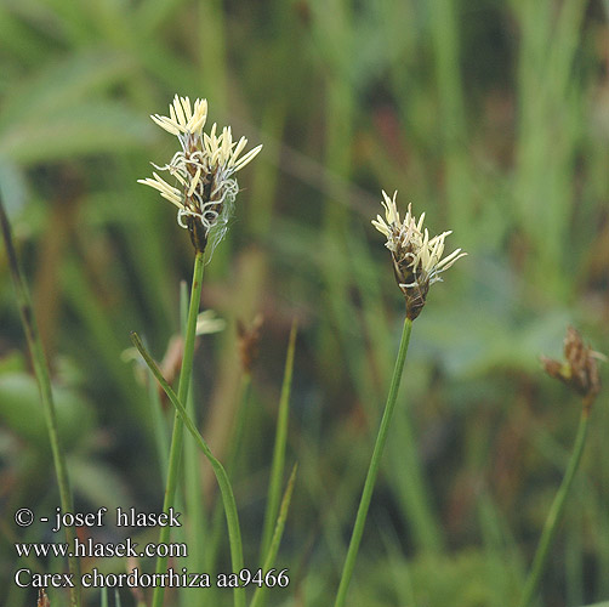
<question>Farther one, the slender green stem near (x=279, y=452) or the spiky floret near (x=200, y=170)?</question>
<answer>slender green stem</answer>
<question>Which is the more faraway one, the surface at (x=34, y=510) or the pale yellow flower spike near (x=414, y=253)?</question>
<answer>surface at (x=34, y=510)</answer>
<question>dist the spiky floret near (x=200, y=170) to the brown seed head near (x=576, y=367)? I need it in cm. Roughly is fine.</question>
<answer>5</answer>
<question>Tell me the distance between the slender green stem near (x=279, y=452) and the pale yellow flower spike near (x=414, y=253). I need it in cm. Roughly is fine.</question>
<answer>4</answer>
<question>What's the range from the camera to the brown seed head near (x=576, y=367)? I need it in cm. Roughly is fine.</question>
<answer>13</answer>
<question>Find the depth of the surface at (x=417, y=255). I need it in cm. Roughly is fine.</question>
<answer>11</answer>
